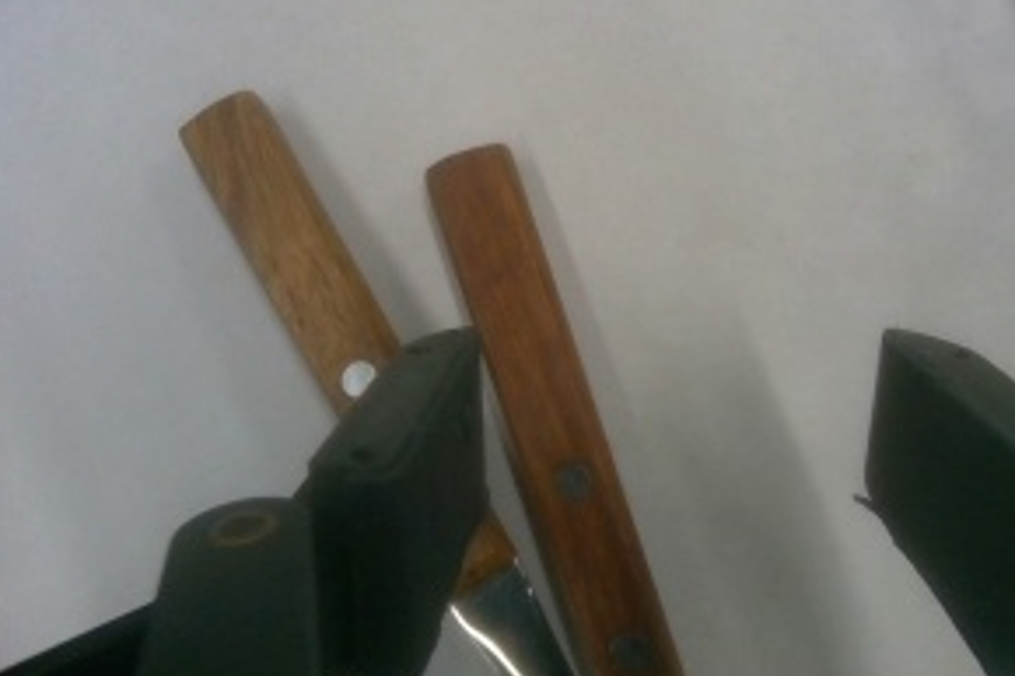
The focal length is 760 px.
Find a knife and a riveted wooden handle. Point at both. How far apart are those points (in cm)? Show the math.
Knife: at (565, 471), depth ~ 12.2 cm
Riveted wooden handle: at (236, 145), depth ~ 13.7 cm
Difference across the image ~ 8.2 cm
Depth difference = 13.7 - 12.2 = 1.5 cm
Distance = sqrt(difference across the image**2 + depth difference**2) = sqrt(8.2**2 + 1.5**2) = 8.3 cm
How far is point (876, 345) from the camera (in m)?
0.139
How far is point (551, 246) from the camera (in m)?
0.143
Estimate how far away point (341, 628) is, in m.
0.069
